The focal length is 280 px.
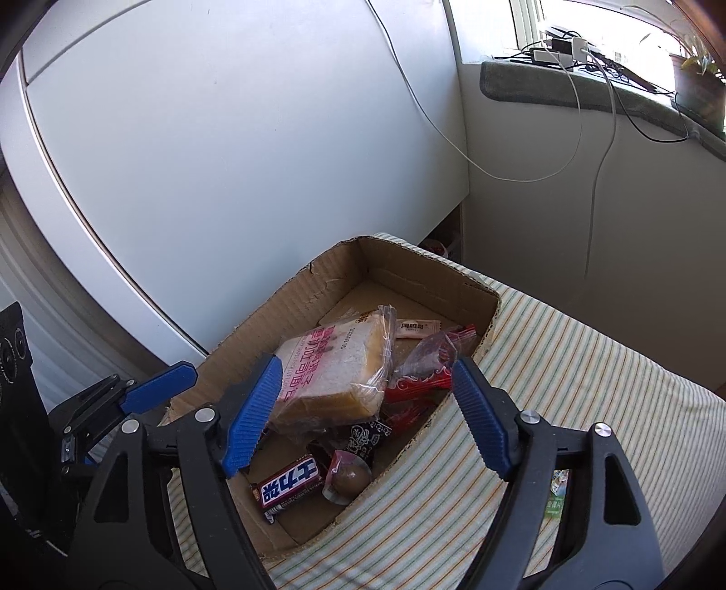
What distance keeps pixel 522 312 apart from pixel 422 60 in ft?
1.36

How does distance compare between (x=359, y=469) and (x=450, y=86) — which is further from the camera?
(x=450, y=86)

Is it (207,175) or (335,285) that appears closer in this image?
(207,175)

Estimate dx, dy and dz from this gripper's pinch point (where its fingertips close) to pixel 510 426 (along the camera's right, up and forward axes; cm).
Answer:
(4.2, -0.5, -6.3)

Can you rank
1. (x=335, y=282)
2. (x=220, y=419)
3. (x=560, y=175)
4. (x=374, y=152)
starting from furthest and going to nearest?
1. (x=560, y=175)
2. (x=374, y=152)
3. (x=335, y=282)
4. (x=220, y=419)

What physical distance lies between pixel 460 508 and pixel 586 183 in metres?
0.54

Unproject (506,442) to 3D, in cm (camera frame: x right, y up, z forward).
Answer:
(3.9, -4.3, 6.1)

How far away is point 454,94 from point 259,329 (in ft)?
1.75

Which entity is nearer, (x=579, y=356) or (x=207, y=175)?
(x=579, y=356)

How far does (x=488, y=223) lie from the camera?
62.7 centimetres

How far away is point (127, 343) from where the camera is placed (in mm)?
311

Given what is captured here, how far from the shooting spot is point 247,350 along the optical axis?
9.61 inches

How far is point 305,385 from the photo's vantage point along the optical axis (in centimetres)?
17.4

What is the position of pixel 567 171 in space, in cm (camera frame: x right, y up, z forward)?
(37.8, 21.6, 38.8)

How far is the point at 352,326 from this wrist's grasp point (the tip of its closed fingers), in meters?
0.07

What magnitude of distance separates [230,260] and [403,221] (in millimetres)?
306

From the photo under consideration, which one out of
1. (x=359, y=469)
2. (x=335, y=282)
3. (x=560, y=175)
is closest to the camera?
(x=359, y=469)

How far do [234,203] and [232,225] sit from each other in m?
0.03

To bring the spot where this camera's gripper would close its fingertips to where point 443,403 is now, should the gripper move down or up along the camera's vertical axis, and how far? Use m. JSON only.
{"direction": "down", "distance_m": 0.033}

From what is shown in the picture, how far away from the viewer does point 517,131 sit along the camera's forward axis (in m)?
0.42

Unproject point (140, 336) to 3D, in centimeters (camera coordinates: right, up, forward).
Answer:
(-23.3, -5.1, 21.9)

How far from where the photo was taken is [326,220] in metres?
0.36

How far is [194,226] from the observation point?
0.24 meters

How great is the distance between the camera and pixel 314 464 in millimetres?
175

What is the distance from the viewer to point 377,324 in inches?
7.73

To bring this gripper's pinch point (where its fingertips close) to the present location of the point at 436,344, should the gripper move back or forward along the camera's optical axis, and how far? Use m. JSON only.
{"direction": "forward", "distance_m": 0.048}

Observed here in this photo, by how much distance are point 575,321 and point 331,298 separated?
0.847 ft
